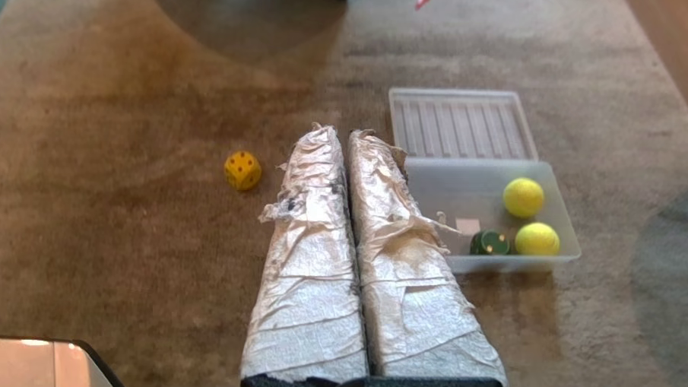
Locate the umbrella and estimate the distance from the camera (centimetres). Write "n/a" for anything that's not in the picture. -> n/a
Give the depth of the surface at 11,309 relative to the camera. (in centimetres) Tell me briefly. -> Roughly 71.4 cm from the viewpoint.
In terms of depth, which comes first from the camera: the surface at 112,72 or the dark green die? Tell me briefly. Write "n/a" for anything that's not in the picture. -> That's the dark green die.
